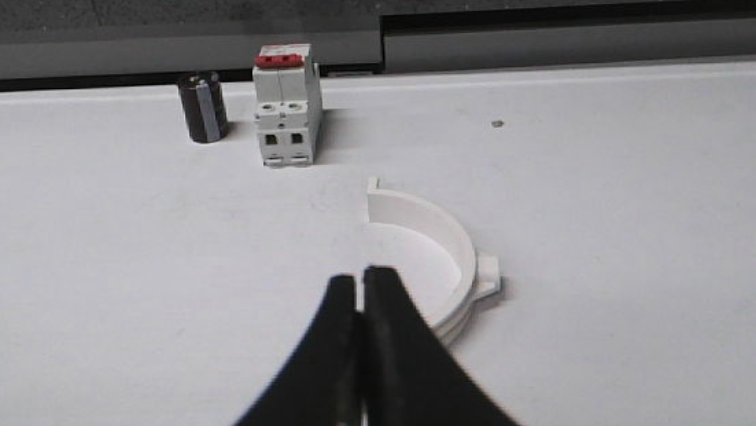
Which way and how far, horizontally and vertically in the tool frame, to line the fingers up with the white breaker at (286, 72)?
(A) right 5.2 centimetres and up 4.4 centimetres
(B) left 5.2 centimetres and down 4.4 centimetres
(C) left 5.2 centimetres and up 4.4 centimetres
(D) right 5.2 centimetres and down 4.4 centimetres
B
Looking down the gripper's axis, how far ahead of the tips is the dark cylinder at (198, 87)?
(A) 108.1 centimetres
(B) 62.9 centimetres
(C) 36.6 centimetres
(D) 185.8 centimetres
C
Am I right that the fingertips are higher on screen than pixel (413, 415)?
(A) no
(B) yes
B
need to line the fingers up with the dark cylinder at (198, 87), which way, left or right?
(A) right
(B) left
B
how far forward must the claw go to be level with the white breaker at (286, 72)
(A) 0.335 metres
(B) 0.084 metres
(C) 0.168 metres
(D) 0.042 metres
A
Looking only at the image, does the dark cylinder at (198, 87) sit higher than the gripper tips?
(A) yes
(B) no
A
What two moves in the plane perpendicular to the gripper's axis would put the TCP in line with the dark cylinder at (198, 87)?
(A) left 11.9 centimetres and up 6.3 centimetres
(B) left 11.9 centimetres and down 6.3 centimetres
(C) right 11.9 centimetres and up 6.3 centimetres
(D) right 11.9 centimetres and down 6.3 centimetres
B
